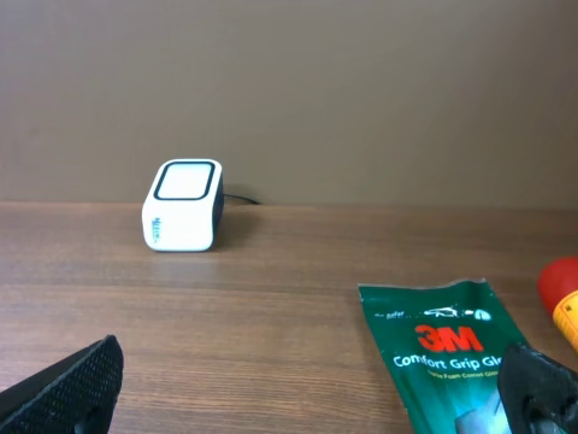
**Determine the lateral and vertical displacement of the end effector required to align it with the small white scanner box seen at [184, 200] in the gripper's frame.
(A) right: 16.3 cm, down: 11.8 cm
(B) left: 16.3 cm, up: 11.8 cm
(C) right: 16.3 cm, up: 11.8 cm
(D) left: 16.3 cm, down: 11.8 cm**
(D) left: 16.3 cm, down: 11.8 cm

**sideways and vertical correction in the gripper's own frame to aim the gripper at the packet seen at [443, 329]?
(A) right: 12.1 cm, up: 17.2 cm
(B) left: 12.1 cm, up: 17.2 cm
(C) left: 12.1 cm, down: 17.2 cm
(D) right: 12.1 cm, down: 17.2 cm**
(D) right: 12.1 cm, down: 17.2 cm

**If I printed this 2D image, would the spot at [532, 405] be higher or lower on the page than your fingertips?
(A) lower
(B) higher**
(A) lower

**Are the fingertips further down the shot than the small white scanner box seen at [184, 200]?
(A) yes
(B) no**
(A) yes

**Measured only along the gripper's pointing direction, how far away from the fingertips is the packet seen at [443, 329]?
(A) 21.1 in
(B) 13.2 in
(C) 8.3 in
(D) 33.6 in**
(C) 8.3 in

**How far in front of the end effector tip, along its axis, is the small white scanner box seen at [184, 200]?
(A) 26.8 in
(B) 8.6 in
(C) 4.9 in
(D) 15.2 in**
(D) 15.2 in

